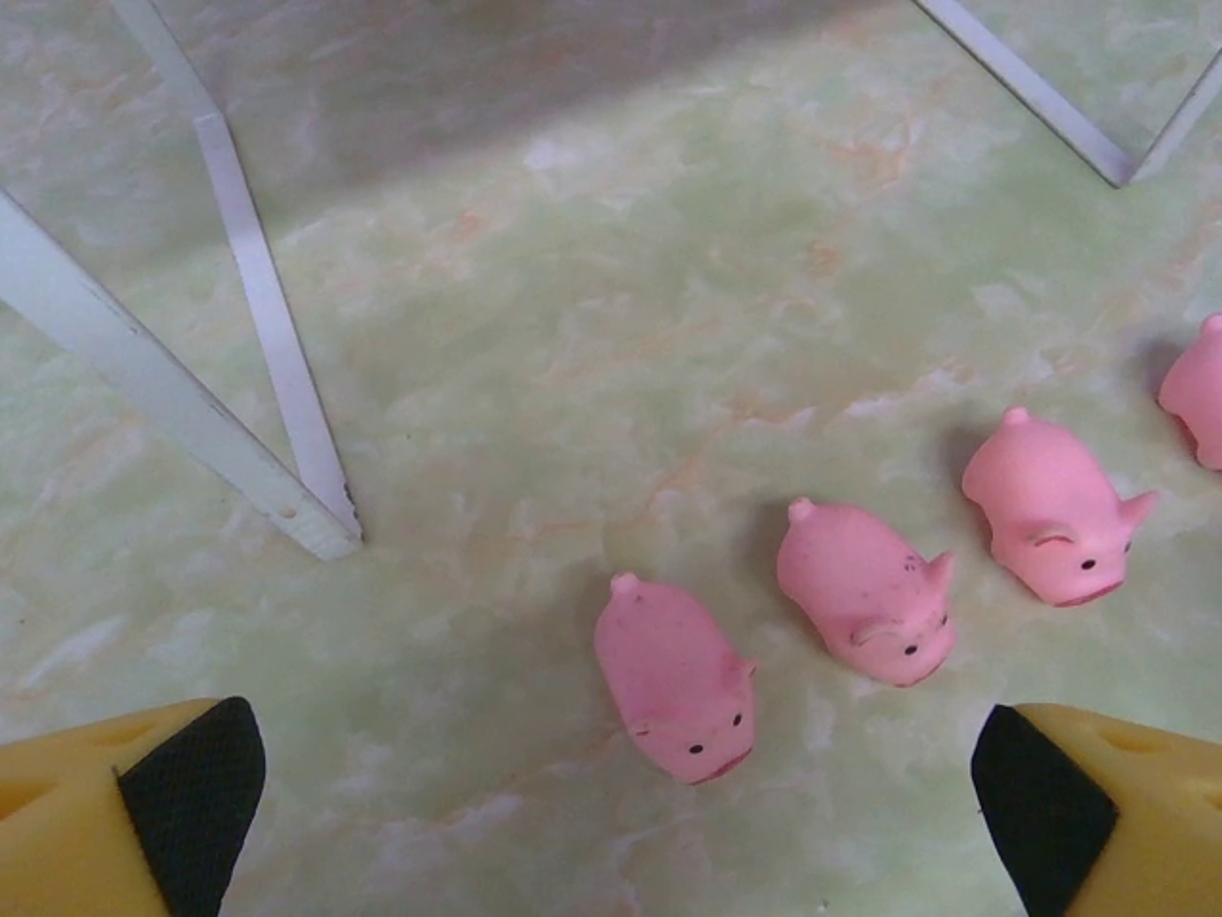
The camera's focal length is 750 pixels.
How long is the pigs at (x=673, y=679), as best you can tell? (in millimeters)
46 mm
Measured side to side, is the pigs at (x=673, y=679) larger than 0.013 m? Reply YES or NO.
YES
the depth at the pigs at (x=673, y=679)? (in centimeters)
16.6 cm
